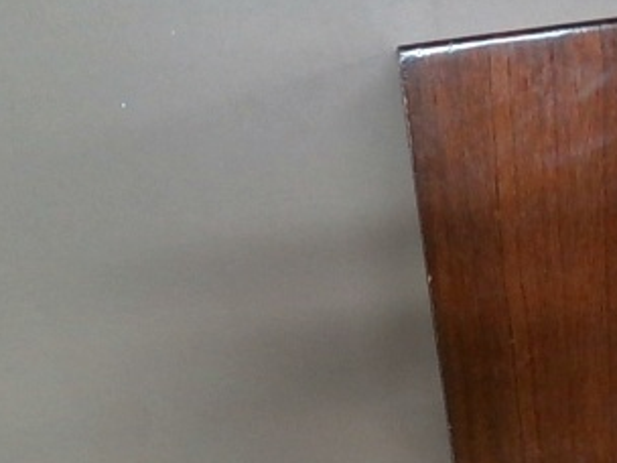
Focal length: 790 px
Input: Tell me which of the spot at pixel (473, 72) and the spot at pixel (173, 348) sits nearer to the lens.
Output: the spot at pixel (473, 72)
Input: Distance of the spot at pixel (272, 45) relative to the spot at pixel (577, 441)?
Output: 34.3 cm
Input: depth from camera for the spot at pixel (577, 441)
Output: 39.4 cm
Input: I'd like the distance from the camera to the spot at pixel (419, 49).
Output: 36.2 cm
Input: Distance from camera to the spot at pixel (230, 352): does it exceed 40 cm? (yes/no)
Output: yes
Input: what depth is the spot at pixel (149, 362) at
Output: 63.6 cm
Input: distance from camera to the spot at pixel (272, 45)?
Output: 57.4 cm
